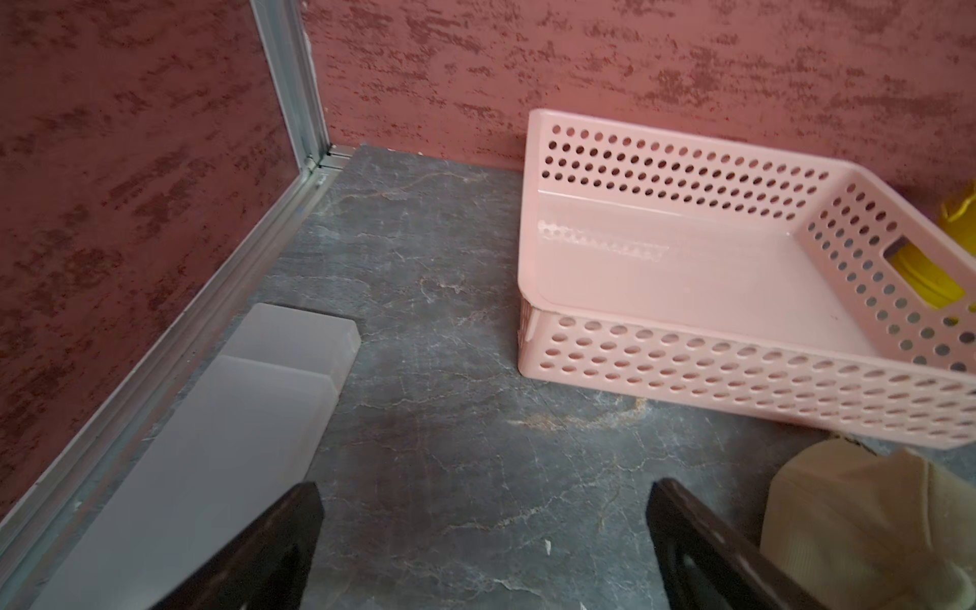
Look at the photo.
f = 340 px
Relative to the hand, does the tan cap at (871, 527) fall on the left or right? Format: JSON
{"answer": "right"}

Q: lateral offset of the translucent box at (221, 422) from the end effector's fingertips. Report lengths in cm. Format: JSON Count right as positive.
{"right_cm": -13.9}

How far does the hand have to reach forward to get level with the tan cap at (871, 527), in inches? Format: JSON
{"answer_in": 1.0}

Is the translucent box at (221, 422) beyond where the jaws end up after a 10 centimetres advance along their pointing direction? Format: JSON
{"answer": false}

